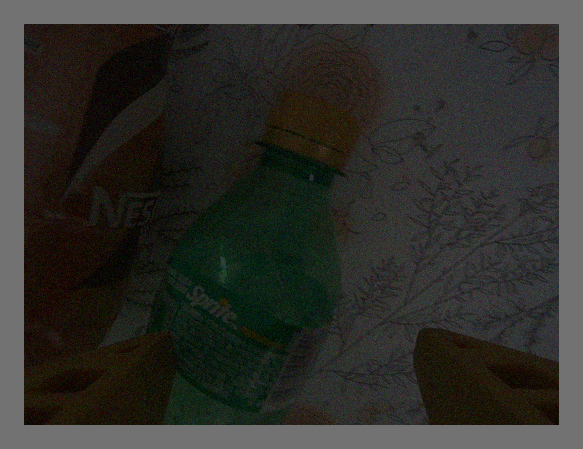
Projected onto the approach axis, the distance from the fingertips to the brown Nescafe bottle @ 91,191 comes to 2cm.
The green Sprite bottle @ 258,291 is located 2cm from the end effector's fingertips.
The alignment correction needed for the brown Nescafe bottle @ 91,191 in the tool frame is 6cm to the left and 4cm up.
